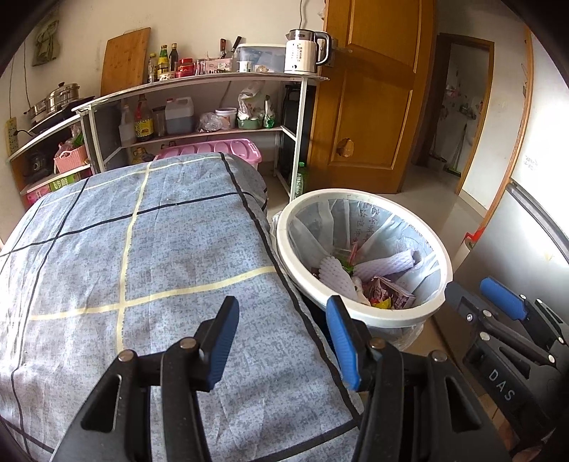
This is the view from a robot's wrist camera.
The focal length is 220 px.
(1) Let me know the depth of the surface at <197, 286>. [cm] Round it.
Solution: 19cm
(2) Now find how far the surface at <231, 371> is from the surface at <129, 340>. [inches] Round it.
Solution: 4in
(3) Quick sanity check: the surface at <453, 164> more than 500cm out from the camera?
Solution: no
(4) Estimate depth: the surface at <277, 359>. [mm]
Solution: 142mm
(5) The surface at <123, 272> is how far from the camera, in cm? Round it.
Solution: 18cm
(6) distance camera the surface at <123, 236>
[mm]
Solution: 222mm
